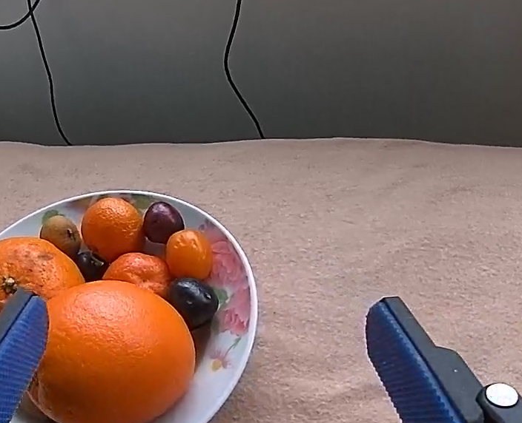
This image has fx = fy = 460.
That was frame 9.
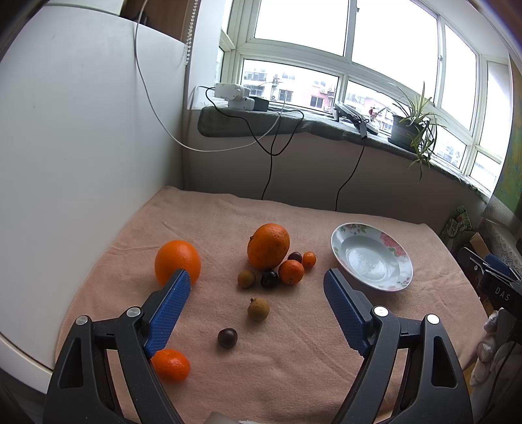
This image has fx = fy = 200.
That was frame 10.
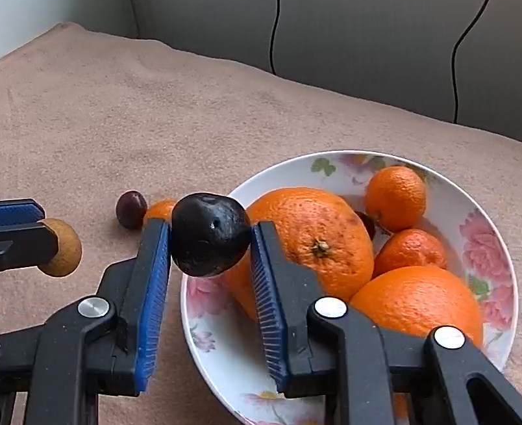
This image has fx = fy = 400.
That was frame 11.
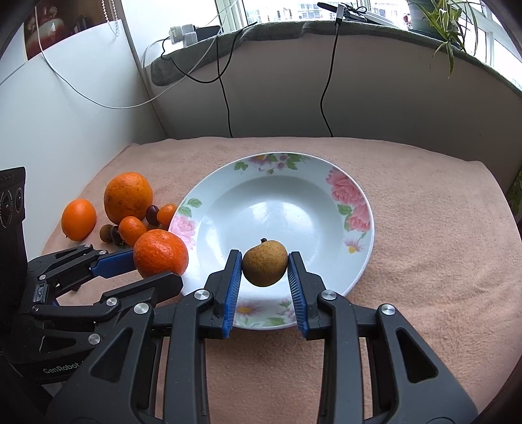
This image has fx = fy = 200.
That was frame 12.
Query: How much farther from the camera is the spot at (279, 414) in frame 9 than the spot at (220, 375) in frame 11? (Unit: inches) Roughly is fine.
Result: 1 in.
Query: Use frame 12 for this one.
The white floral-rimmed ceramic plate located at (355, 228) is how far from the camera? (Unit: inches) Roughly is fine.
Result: 6 in.
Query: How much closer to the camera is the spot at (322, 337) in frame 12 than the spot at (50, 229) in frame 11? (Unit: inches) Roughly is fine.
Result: 3 in.
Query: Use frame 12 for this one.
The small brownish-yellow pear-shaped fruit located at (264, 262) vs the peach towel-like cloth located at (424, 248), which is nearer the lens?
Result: The small brownish-yellow pear-shaped fruit.
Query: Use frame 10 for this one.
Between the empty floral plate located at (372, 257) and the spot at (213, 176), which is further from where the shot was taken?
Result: The spot at (213, 176).
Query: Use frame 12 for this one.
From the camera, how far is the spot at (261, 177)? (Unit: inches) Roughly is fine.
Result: 9 in.
